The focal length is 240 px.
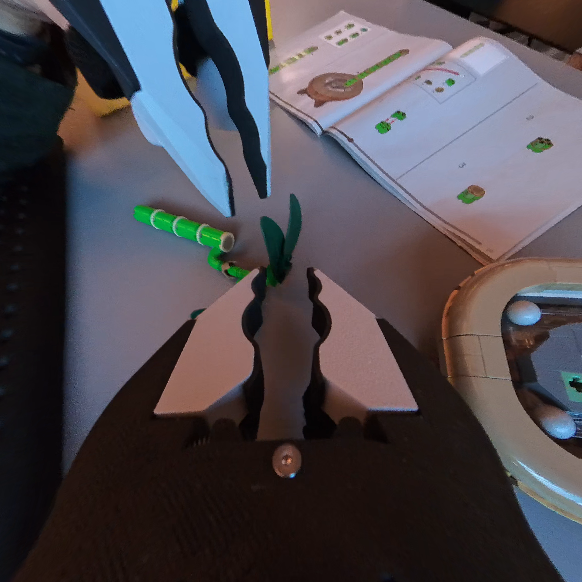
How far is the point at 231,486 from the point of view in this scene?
0.153 feet

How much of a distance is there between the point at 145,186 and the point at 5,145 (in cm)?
11.4

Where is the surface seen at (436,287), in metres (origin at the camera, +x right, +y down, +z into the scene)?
(0.097, -0.002, 0.163)

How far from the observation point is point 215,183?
0.426 ft

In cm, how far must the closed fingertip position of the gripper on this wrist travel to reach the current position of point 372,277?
6.2

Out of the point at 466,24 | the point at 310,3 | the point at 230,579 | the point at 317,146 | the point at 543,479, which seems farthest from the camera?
the point at 310,3

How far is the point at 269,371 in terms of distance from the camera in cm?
15.8

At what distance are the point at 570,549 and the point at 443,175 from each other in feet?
0.74

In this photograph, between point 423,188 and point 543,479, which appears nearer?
point 543,479

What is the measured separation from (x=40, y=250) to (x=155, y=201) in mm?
106

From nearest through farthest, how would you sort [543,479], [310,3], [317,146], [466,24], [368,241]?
[543,479] → [368,241] → [317,146] → [466,24] → [310,3]

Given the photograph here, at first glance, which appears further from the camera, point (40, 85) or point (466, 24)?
point (466, 24)

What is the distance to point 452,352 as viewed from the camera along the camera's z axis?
10.3 cm

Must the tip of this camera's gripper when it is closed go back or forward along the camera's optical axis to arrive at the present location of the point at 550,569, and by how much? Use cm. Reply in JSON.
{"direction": "back", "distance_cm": 11.3}

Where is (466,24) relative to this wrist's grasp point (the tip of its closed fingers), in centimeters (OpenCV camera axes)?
(20.2, -29.2, 12.7)

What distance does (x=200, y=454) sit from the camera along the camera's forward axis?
5.1 centimetres

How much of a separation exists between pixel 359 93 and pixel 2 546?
419 millimetres

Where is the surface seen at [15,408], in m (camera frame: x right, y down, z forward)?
(-0.175, 0.074, 0.155)

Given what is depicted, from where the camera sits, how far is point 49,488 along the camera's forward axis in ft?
0.47

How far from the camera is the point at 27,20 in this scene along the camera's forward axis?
0.480 ft

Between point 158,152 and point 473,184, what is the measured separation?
316 millimetres

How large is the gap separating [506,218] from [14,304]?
0.37 meters

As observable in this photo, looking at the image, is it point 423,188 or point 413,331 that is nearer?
point 413,331

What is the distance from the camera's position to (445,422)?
0.199 ft

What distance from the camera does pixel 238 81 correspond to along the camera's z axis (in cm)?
12.6

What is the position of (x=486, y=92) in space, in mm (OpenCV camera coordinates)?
(174, -176, 217)

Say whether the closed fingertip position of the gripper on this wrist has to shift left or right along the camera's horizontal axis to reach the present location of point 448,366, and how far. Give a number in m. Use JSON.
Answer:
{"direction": "right", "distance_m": 0.068}
